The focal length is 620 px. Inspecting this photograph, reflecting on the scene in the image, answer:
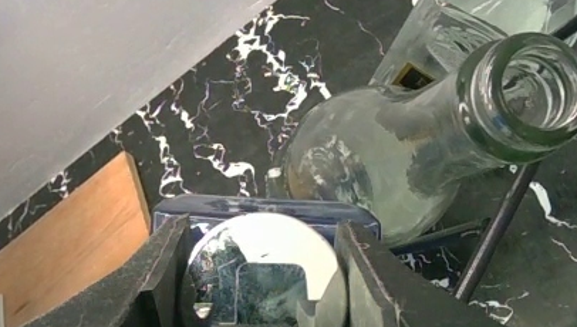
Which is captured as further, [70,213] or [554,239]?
[70,213]

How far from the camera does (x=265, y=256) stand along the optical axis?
120 mm

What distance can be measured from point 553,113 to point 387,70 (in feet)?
0.651

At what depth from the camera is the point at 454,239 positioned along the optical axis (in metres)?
0.392

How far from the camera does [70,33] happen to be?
605mm

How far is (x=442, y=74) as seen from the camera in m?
0.303

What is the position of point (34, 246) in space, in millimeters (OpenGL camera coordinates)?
(-253, -83, -609)

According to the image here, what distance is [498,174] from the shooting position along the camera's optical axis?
0.402 metres

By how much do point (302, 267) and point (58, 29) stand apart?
55.2 centimetres

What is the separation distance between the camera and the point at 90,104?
658 millimetres

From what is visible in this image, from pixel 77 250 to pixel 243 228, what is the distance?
0.491 metres

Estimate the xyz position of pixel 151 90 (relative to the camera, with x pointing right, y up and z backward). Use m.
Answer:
(-0.150, 0.080, -0.672)

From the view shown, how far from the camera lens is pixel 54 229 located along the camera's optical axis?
0.607 meters

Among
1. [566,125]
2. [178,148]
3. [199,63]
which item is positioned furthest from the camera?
[199,63]

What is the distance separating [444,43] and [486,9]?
2.8 cm

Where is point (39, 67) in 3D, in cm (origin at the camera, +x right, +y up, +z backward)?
(-25.2, 9.7, -61.5)

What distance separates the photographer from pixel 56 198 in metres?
0.662

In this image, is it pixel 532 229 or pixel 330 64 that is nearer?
pixel 532 229

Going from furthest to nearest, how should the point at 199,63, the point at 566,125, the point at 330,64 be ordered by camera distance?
the point at 199,63, the point at 330,64, the point at 566,125

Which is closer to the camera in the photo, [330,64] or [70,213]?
[330,64]

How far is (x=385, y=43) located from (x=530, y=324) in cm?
26.9

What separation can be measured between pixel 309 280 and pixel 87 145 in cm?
61.2

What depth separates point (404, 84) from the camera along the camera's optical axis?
330mm
